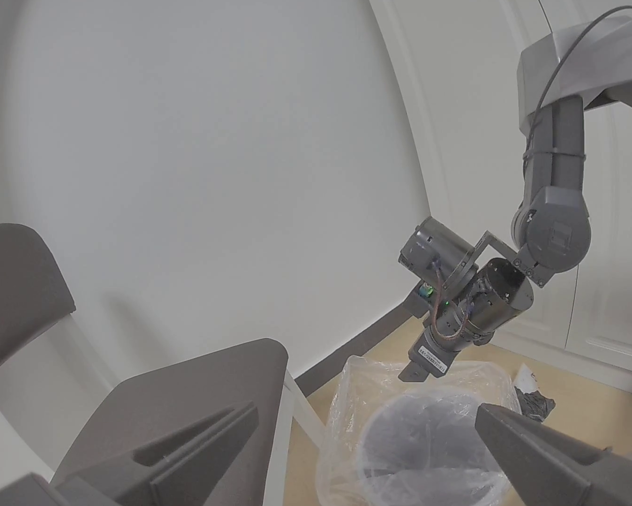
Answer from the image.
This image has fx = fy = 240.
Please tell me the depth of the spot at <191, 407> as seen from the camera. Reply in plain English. The spot at <191, 407> appears at a camera distance of 0.229 metres.
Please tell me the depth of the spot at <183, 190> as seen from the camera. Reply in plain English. The spot at <183, 190> appears at a camera distance of 0.571 metres.
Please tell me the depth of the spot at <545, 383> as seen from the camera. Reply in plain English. The spot at <545, 383> appears at a camera distance of 0.395 metres.
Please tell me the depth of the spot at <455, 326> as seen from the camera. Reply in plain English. The spot at <455, 326> appears at a camera distance of 0.209 metres.
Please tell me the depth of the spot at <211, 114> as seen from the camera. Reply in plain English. The spot at <211, 114> appears at a camera distance of 0.580 metres.
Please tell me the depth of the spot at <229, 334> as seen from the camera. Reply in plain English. The spot at <229, 334> appears at a camera distance of 0.637 metres.
